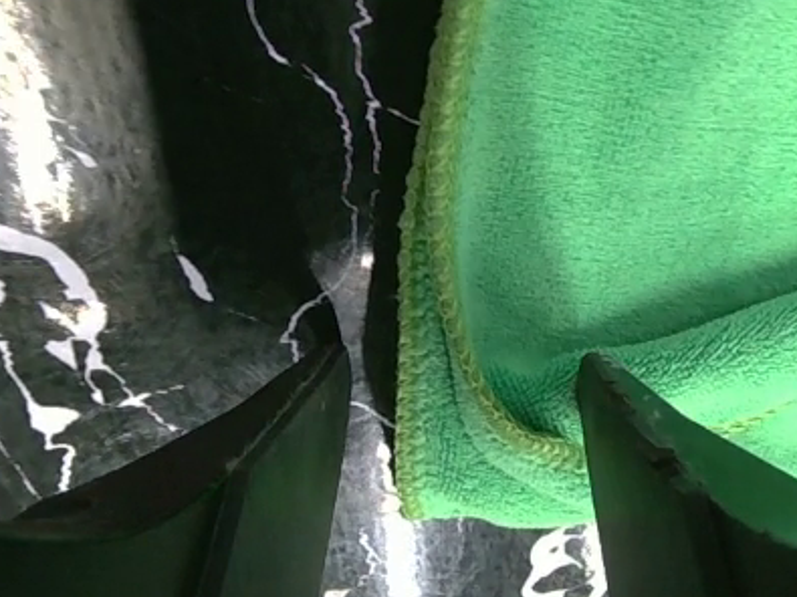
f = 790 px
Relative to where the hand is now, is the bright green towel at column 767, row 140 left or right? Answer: right
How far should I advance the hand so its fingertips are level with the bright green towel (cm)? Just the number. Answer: 3.0
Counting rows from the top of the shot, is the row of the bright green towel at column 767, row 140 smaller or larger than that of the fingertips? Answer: smaller
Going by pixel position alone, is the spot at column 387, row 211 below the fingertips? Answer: no
